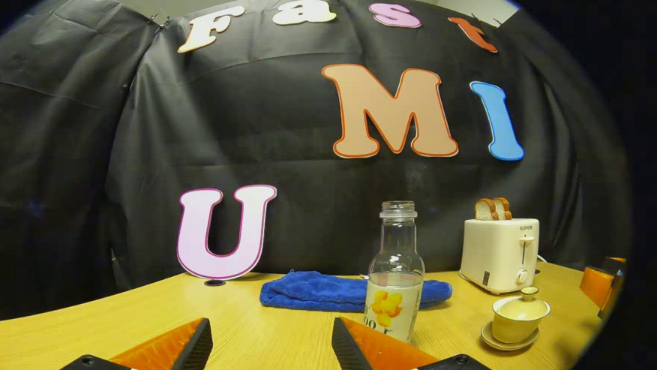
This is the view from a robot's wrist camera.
Depth ordering question: the point at (400, 270) in front of the point at (324, 84) relative to the camera? Write 1 for yes and 0 for no.

1

Compare the depth of the point at (292, 363) and the point at (299, 73); which is closer to the camera?

The nearer one is the point at (292, 363).

How far is the point at (400, 270) located from the point at (423, 162)?

About 20.9 inches apart.

camera distance: the point at (124, 308) less than the point at (423, 162)? Write 1 for yes and 0 for no.

1

Can you measure the point at (324, 84) to the point at (292, 363)?

~30.0 inches

How far away does the point at (326, 93) sit from the point where this was shot?

Estimated at 27.1 inches.

Work out how far the point at (299, 73) is from the point at (124, 308).

They're about 33.3 inches apart.

